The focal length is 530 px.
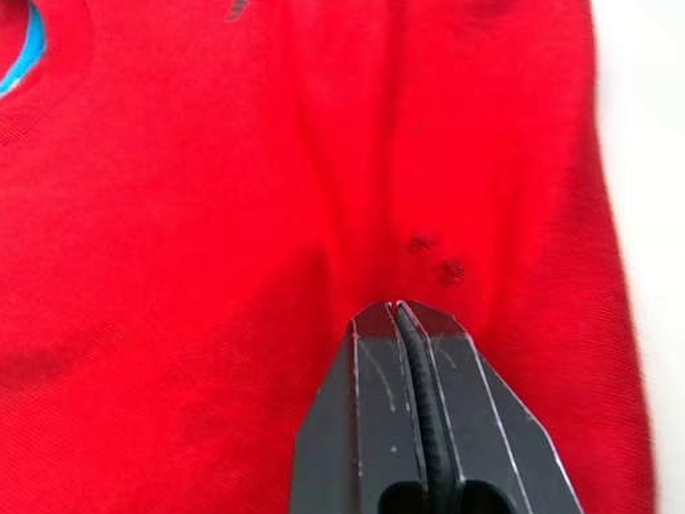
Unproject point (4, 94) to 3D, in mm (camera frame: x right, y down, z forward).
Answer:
(-96, -46, 148)

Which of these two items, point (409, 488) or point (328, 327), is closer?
point (409, 488)

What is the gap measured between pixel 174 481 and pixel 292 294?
1.49 inches

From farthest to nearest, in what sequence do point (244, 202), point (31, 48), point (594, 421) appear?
point (31, 48), point (244, 202), point (594, 421)

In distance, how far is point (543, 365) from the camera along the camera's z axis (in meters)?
0.09

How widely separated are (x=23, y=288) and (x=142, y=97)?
2.35 inches

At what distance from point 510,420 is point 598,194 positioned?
57 millimetres

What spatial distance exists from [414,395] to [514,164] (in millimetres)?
62

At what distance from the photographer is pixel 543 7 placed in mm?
129

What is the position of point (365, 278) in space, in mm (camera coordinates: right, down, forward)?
(4, 4, 100)

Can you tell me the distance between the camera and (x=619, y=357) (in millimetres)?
83

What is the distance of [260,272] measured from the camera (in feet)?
0.33

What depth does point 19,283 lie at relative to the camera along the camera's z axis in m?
0.10

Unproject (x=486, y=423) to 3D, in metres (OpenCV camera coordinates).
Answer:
(0.017, 0.020, 0.062)

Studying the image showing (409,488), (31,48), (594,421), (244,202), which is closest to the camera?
(409,488)

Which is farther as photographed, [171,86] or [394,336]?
[171,86]

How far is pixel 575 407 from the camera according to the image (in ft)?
0.27

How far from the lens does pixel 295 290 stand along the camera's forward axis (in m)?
0.10

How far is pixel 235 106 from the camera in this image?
0.13 meters

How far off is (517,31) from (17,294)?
0.13m

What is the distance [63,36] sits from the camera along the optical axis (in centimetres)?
15.5

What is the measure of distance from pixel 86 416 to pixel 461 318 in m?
0.07

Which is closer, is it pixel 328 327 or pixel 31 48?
pixel 328 327
